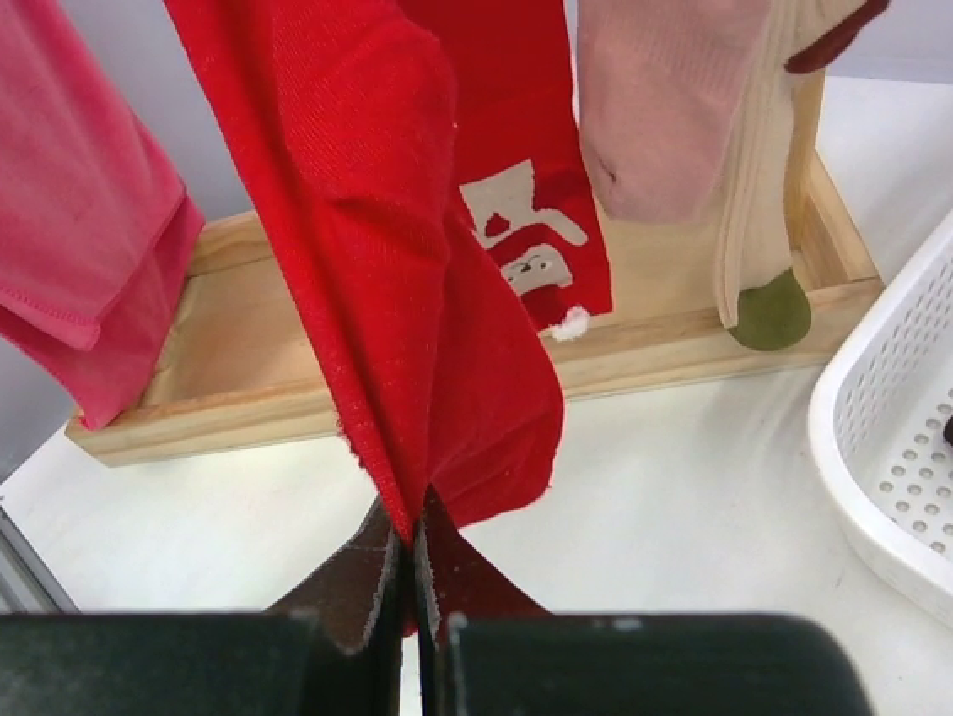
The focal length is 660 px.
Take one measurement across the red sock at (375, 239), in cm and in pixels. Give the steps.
True span ≈ 3.4 cm
Endpoints: (285, 277), (459, 205)
Apparent span = √((459 − 285)² + (277 − 205)²) = 188 px
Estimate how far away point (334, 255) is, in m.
0.111
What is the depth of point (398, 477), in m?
0.115
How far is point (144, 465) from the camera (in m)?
0.541
